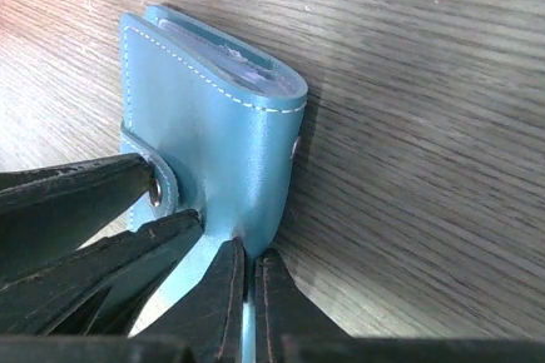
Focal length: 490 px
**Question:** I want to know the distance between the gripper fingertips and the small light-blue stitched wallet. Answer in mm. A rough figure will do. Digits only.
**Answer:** 49

